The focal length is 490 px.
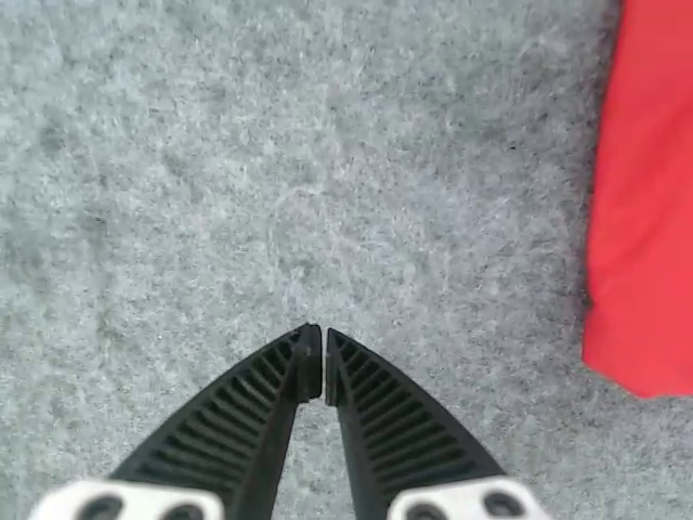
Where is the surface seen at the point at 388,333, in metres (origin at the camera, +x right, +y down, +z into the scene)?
(0.013, 0.030, 0.204)

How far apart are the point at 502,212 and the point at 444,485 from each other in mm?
131

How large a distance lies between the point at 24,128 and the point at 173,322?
91 mm

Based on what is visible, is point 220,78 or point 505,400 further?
point 505,400

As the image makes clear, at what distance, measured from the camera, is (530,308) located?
201 mm

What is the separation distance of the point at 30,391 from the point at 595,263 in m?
0.236

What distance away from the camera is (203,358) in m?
0.206

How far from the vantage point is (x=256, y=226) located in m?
0.191

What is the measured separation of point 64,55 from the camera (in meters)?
0.174

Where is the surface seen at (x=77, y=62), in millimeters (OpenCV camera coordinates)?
(-100, -71, 175)

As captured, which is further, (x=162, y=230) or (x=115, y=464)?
(x=115, y=464)

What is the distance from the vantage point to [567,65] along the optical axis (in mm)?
176

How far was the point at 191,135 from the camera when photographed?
18.2 centimetres

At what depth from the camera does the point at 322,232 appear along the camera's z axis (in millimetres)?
192

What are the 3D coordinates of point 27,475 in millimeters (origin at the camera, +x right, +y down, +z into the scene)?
(-150, 97, 221)

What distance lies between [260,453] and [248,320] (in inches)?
4.59

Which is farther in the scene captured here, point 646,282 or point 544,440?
point 544,440

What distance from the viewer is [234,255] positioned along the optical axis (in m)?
0.194

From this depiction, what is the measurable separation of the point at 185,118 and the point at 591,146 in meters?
0.152

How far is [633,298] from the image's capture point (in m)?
0.174

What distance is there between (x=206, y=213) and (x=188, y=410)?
0.358 feet
